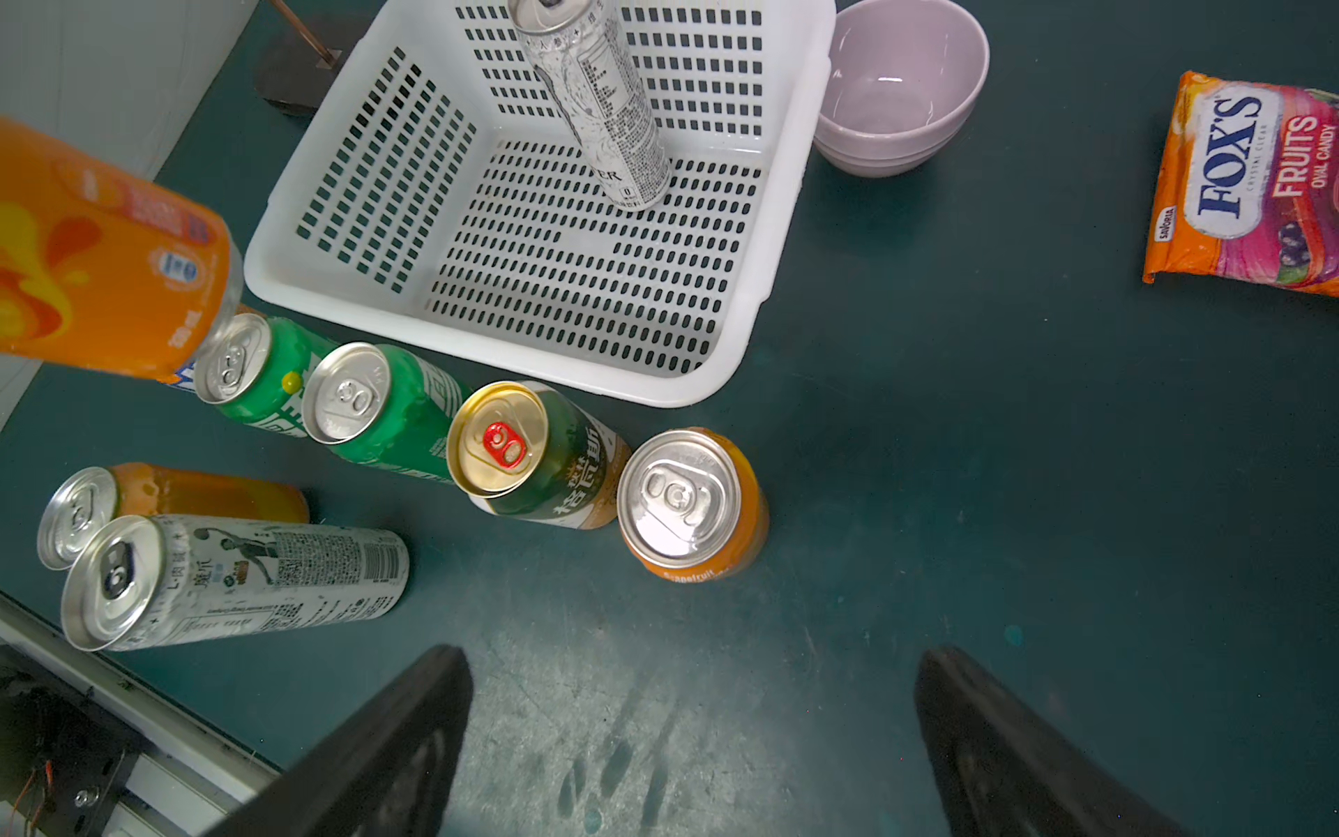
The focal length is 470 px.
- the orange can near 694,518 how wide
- 2.5 in
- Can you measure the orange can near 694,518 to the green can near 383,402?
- 7.0 in
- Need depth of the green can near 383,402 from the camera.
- 9.8 in
